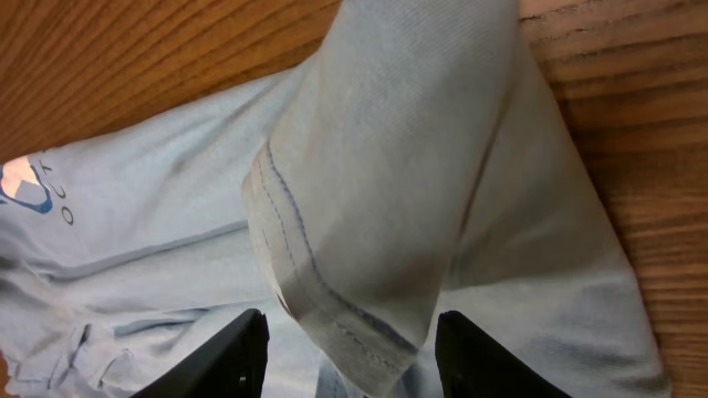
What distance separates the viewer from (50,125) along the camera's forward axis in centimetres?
24.2

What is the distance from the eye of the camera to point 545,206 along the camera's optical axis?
116mm

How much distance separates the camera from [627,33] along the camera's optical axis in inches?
3.86

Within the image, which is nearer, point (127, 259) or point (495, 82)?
point (495, 82)

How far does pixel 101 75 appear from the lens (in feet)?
0.67

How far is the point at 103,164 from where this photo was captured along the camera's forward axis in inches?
8.10

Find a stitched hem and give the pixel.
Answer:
[321, 289]

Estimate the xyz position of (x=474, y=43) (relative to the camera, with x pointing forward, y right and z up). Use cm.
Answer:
(11.0, 3.8, 4.7)

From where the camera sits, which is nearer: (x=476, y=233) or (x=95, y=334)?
(x=476, y=233)

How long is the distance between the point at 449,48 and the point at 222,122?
0.336 feet

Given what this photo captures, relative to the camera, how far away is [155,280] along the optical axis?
0.21 m

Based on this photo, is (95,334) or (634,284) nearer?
(634,284)

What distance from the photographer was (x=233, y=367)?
2.81 inches

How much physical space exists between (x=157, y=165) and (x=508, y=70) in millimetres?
172

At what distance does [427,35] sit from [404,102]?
21 millimetres

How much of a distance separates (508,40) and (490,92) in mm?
16

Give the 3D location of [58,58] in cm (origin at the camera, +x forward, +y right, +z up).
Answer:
(21.6, -17.8, 8.5)

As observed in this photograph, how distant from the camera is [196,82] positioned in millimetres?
172
